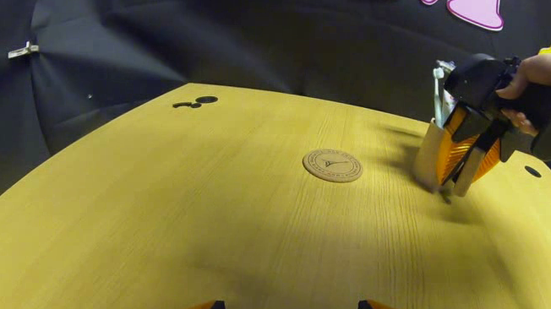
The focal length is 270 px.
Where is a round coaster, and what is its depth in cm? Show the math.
Position in the image: (331, 165)
Endpoints: (304, 165), (361, 165)
Span in pixels = 361 - 304 = 57 px
Actual span: about 8.8 cm
Depth = focal length * actual span / span in pixels = 270 * 8.8 / 57 = 41.7 cm
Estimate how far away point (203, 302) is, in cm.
19.2
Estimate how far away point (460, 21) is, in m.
0.405
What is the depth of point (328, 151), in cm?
43.3
